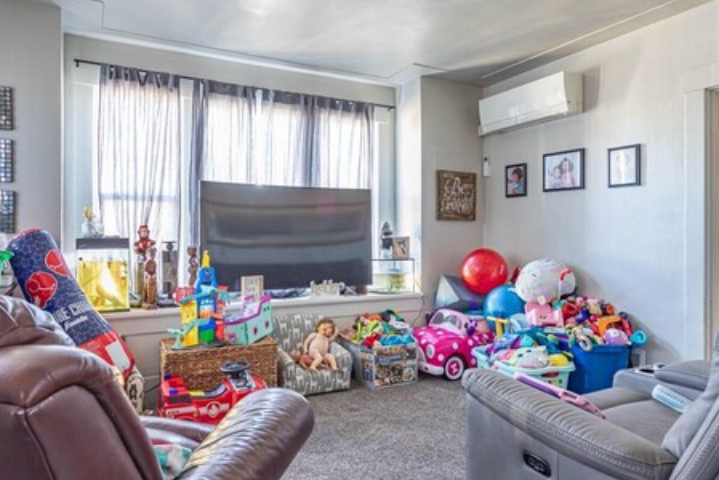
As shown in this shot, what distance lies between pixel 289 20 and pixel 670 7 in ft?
7.82

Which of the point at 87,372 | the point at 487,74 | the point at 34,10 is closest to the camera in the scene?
the point at 87,372

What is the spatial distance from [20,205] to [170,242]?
92cm

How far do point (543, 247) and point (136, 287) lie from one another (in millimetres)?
3148

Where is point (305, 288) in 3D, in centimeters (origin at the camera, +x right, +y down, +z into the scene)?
(-45, 40, 398)

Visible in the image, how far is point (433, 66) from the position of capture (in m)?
4.02

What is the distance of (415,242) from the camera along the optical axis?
4.31 meters

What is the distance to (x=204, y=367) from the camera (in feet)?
9.25

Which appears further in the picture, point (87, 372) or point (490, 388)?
point (490, 388)

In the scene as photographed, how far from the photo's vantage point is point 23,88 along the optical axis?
2.87m

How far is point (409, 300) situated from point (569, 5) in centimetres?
248

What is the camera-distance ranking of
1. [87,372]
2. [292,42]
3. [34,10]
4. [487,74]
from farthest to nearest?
[487,74]
[292,42]
[34,10]
[87,372]

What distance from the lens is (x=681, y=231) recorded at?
3014mm

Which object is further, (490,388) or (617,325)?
(617,325)

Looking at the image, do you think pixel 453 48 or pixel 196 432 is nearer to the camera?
pixel 196 432

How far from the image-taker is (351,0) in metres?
2.85

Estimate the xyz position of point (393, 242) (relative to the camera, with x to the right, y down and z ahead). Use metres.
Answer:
(0.31, 0.02, 4.30)

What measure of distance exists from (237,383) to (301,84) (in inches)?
104

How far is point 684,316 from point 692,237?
0.50 meters

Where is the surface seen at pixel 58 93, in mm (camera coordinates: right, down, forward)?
(-1867, -911, 2964)

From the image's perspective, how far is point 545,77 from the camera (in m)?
3.76

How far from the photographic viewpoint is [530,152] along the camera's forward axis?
408cm

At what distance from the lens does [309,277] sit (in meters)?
3.90
